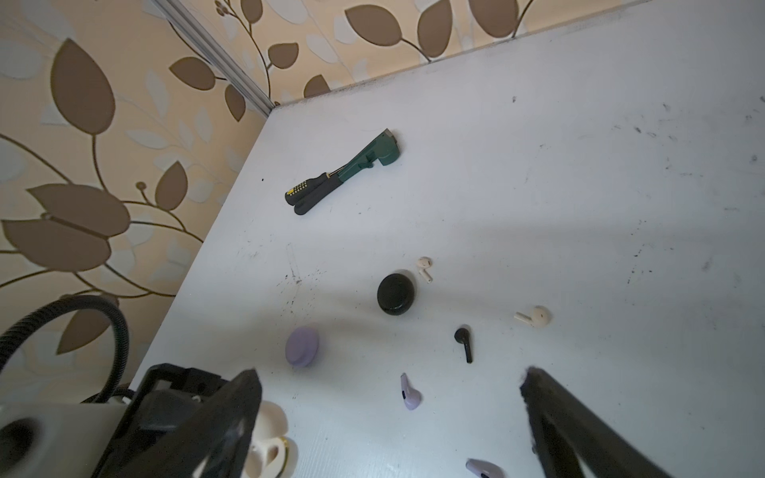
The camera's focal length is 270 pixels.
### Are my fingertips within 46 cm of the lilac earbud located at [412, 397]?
Yes.

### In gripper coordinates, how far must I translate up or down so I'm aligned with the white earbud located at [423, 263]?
Down 10.3 cm.

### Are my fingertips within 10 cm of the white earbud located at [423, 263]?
No.

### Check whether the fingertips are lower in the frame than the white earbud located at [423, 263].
Yes.

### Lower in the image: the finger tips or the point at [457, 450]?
The point at [457, 450].

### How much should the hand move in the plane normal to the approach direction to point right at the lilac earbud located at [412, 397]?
Right 2.5 cm; down 18.7 cm.

